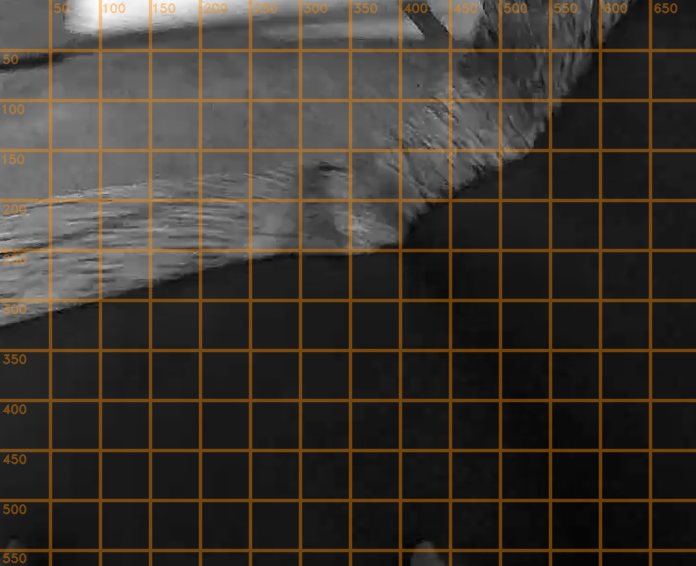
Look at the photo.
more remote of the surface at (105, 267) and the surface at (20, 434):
the surface at (105, 267)
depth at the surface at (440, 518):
0.124 m
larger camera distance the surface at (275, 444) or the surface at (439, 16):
the surface at (439, 16)
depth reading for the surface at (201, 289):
0.141 m
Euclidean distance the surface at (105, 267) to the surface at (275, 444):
0.059 m
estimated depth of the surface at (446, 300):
0.159 m
